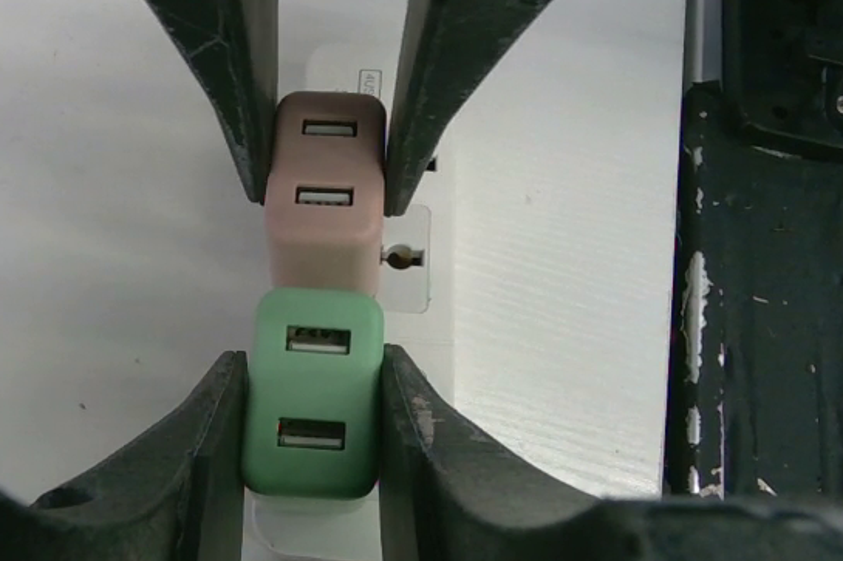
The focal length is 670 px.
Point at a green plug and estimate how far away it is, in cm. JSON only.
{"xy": [313, 438], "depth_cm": 12.2}
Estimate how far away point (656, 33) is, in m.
0.271
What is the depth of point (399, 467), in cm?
9.7
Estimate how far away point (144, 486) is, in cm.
7.6
